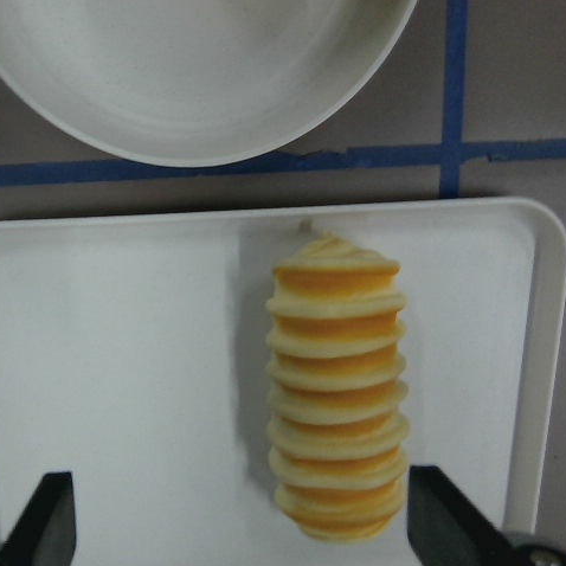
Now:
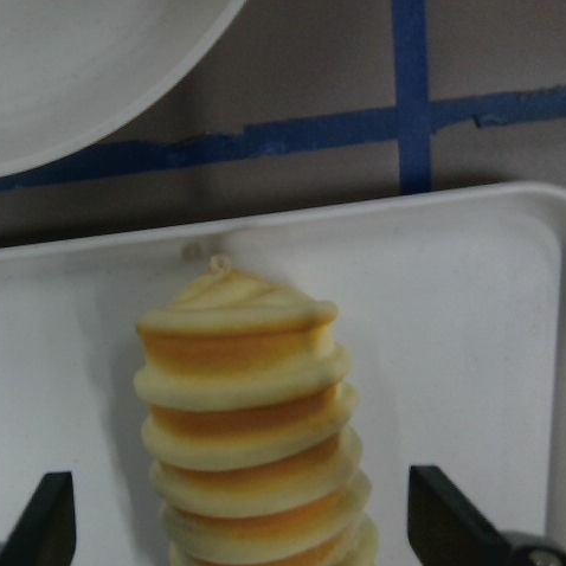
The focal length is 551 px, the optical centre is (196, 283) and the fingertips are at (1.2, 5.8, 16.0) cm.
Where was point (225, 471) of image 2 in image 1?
[330, 358]
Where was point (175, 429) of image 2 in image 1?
[298, 332]
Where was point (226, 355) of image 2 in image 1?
[338, 285]
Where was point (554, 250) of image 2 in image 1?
[531, 244]
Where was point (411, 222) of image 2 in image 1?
[444, 217]
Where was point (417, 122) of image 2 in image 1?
[452, 155]
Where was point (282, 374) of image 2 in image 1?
[371, 299]
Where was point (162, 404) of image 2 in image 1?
[293, 315]
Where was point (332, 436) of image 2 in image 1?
[394, 343]
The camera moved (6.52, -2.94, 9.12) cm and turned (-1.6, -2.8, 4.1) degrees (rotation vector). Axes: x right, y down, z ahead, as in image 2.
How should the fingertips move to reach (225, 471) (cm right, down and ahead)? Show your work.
In image 1: (330, 358)
Lens distortion: small
Corrected for the turn = (330, 358) rotated by (1.6, 2.8, -4.1) degrees = (363, 332)
Parallax in y = 332 - 471 = -139 px
Pixels from centre = 332 - 283 = 49 px
Depth = (focal length × move down - pixels from centre × move ahead) / parallax = (551 × (-2.94) - 49 × 9.12) / (-139) = (-1619.94 - 446.88) / (-139) = -2066.82 / (-139) = 14.9 cm
Right of the camera = (x - centre x) × depth / focal length = (225 - 196) × 14.9 / 551 = 0.8 cm
Down from the camera = (y - centre y) × depth / focal length = (471 - 283) × 14.9 / 551 = 5.1 cm
Offset = (right, down, depth) - fingertips = (0.8, 5.1, 14.9) - (1.2, 5.8, 16.0) = (-0.4, -0.7, -1.1) cm
Between the fingers? yes
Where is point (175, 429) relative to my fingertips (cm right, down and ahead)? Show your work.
In image 1: (298, 332)
Lens distortion: small
Corrected for the turn = (298, 332) rotated by (1.6, 2.8, -4.1) degrees = (329, 309)
Parallax in x = 329 - 175 = 154 px
Pixels from centre = 329 - 196 = 133 px
Depth = (focal length × move right - pixels from centre × move ahead) / parallax = (551 × 6.52 - 133 × 9.12) / 154 = (3592.52 - 1212.96) / 154 = 2379.56 / 154 = 15.5 cm
Right of the camera = (x - centre x) × depth / focal length = (175 - 196) × 15.5 / 551 = -0.6 cm
Down from the camera = (y - centre y) × depth / focal length = (429 - 283) × 15.5 / 551 = 4.1 cm
Offset = (right, down, depth) - fingertips = (-0.6, 4.1, 15.5) - (1.2, 5.8, 16.0) = (-1.8, -1.7, -0.5) cm
Between the fingers? maybe
